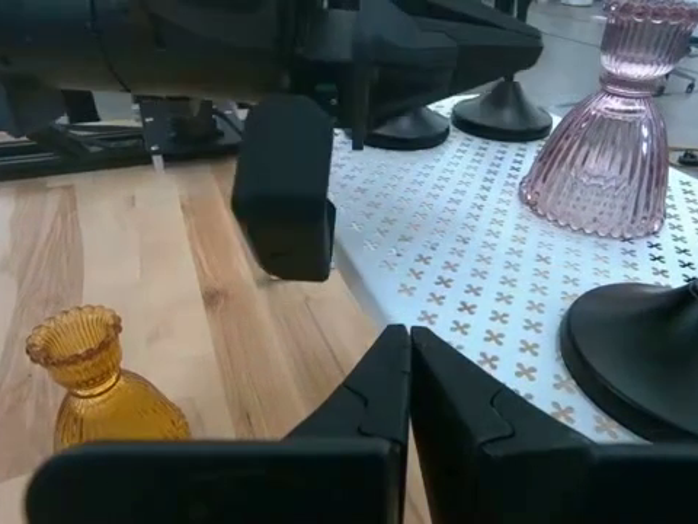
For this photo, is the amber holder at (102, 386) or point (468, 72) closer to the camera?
Point (468, 72).
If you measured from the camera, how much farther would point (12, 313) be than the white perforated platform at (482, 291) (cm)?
18.9 cm behind.
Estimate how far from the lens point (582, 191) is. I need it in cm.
20.6 cm or so.
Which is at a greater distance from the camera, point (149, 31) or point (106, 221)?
Point (106, 221) is the more distant one.
